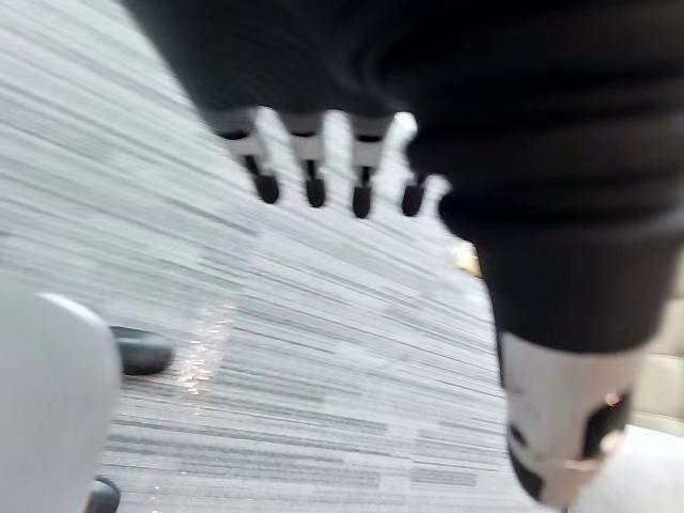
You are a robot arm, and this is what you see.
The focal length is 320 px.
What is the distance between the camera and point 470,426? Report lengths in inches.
31 in

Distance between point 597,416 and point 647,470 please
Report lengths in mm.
1092 mm

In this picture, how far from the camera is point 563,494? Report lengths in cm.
17 cm

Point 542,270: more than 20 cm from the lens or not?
No

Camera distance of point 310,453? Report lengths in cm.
61 cm

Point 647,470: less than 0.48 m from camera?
No

